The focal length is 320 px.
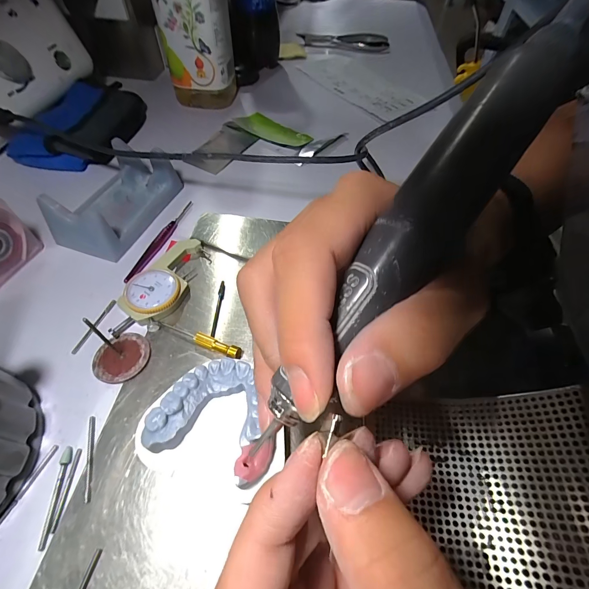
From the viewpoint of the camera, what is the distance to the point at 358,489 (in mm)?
78

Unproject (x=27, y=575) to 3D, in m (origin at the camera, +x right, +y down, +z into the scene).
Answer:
(-0.123, 0.129, 0.145)

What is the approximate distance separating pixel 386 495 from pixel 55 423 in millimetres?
195

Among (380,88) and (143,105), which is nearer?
(143,105)

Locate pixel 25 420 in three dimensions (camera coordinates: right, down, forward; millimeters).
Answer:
(-144, 67, 168)

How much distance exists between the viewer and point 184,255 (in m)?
0.26

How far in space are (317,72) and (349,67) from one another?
0.243 feet

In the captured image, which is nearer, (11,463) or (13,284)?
(11,463)

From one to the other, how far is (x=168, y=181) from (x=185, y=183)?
2.4 cm

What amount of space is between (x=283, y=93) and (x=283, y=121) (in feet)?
0.17

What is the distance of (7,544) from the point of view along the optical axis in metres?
0.15

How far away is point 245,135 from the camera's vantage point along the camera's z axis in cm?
36.7

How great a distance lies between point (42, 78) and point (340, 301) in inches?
17.78

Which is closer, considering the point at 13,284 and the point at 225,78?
the point at 13,284

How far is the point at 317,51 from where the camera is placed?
1.877 feet

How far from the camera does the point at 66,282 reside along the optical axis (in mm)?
241

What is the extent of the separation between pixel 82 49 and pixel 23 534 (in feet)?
1.62

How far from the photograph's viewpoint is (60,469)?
16.7 centimetres

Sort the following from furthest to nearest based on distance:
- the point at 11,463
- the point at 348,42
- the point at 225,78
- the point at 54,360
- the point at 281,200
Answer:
the point at 348,42, the point at 225,78, the point at 281,200, the point at 54,360, the point at 11,463

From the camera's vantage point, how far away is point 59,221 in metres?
0.24

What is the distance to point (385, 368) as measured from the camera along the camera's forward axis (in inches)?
3.41

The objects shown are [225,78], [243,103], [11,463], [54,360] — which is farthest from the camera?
[243,103]

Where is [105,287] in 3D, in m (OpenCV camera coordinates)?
(-0.144, -0.005, 0.240)
